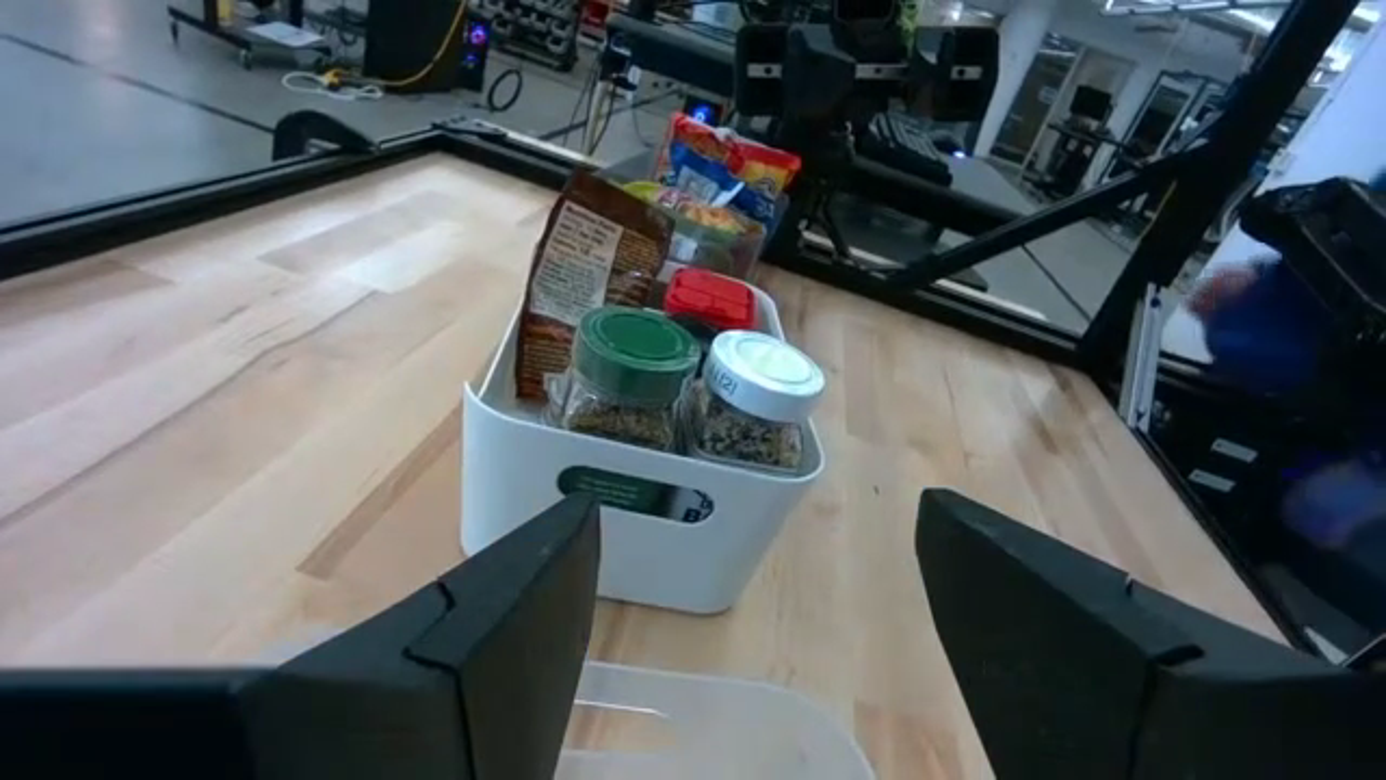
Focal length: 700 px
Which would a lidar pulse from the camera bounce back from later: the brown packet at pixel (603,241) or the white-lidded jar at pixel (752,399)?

The brown packet.

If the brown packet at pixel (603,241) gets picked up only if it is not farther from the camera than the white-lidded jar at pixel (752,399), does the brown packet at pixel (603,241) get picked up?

No.

